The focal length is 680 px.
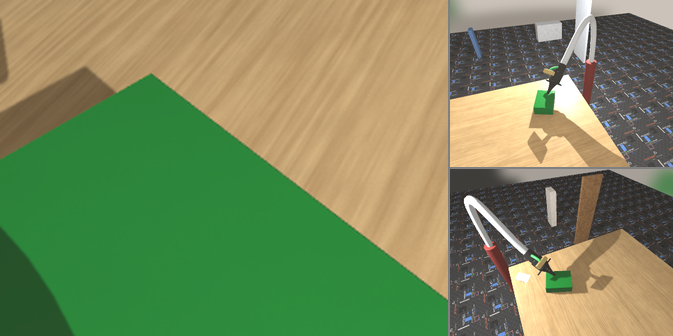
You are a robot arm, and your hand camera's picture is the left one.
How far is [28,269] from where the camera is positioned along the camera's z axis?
15.5 centimetres

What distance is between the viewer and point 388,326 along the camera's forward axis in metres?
0.136

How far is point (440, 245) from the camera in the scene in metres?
0.215

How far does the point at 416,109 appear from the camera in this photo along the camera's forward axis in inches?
10.15

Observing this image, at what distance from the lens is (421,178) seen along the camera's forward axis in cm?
23.5

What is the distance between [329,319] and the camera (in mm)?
139

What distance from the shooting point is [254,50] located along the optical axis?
0.295 meters
